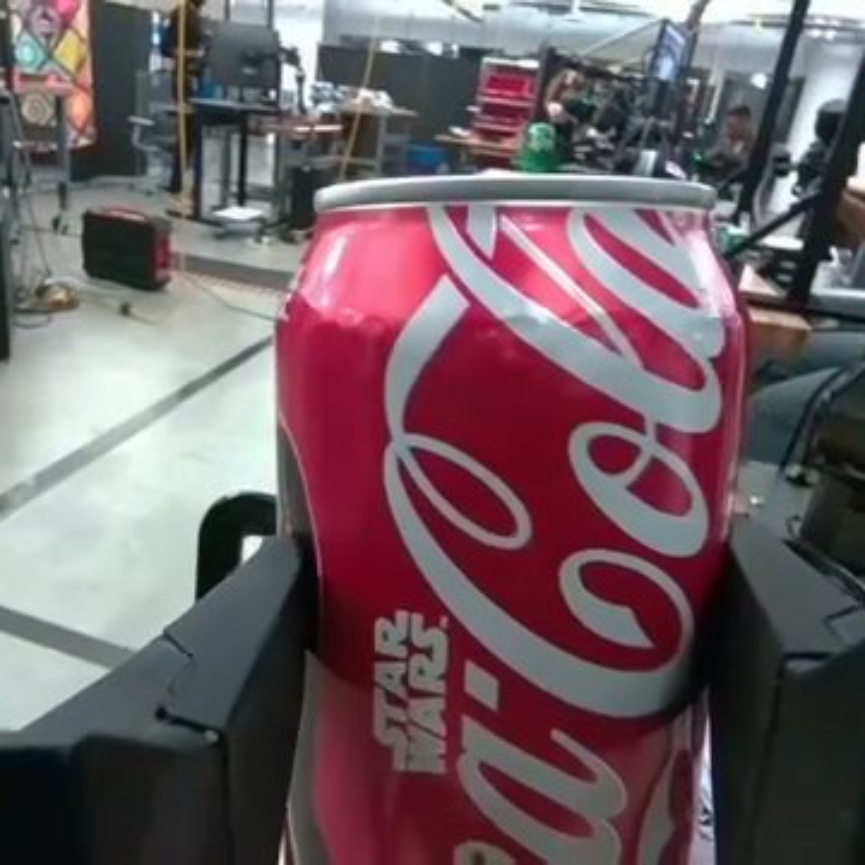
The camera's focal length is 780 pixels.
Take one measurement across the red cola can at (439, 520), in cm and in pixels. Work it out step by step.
True span ≈ 5.3 cm
Endpoints: (284, 520), (729, 520)
Span in pixels = 729 - 284 = 445 px
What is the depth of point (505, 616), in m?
0.09
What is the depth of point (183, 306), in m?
4.34
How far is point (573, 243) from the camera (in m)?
0.09
